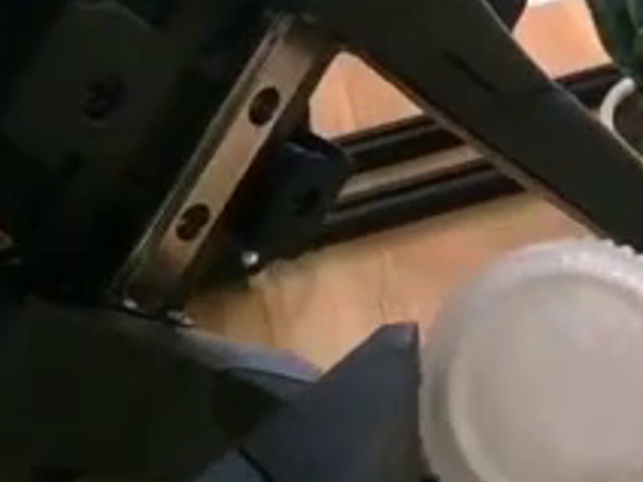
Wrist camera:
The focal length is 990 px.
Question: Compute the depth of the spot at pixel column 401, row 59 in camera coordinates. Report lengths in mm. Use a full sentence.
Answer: The spot at pixel column 401, row 59 has a depth from the camera of 129 millimeters.

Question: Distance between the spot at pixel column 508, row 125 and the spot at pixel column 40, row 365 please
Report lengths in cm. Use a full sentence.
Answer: Taking depth into account, the spot at pixel column 508, row 125 and the spot at pixel column 40, row 365 are 7.1 centimeters apart.

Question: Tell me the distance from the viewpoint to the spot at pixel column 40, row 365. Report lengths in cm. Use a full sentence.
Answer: Measured from the camera, the spot at pixel column 40, row 365 is 14.1 centimeters away.

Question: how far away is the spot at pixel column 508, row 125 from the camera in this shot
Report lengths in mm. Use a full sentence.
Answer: Looking through the camera, the spot at pixel column 508, row 125 is about 130 millimeters away.

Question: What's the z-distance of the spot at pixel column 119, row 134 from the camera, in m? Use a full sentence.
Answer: The spot at pixel column 119, row 134 appears at a camera distance of 0.145 meters.

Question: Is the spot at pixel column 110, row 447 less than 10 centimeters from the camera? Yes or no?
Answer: No

